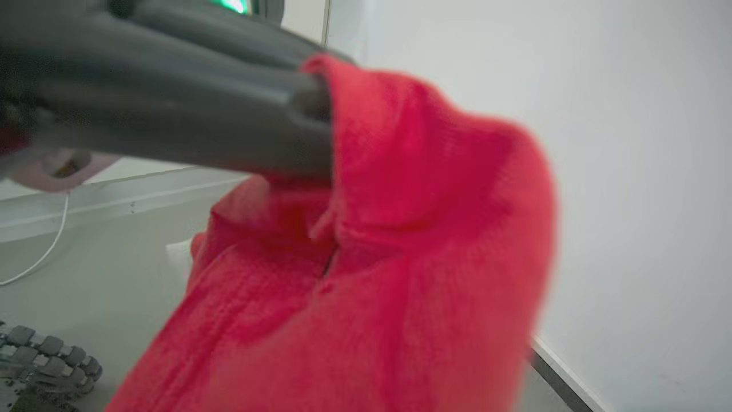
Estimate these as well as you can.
The actual distance between the point at column 627, row 60 and the point at column 587, row 75 is close to 4 cm.
The camera is separated from the point at column 580, row 106 by 37 cm.
distance from the point at column 580, row 106 to the point at column 656, row 34 is roughly 11 cm
The depth of the point at column 587, row 75 exceeds that of the point at column 656, row 34 by 7 cm.
The point at column 583, row 186 lies at a distance from the point at column 628, row 164 of about 6 cm.
The distance between the camera and the point at column 589, row 118 comes out to 37 cm.
